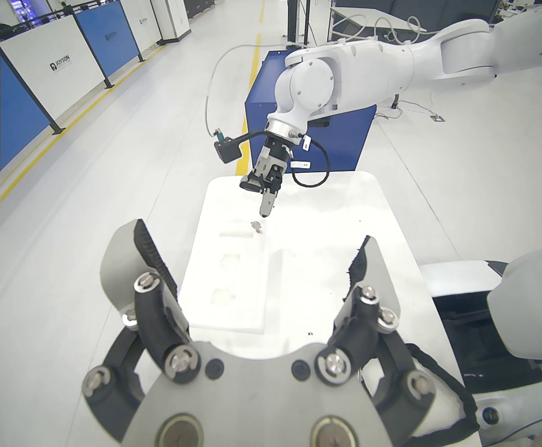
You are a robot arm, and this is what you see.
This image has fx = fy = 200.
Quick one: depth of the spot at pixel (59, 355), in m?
0.988 m
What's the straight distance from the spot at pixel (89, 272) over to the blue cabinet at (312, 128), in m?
1.552 m
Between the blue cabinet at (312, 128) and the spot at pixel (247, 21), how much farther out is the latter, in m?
4.115 m
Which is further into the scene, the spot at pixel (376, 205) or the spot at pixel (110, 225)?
The spot at pixel (110, 225)
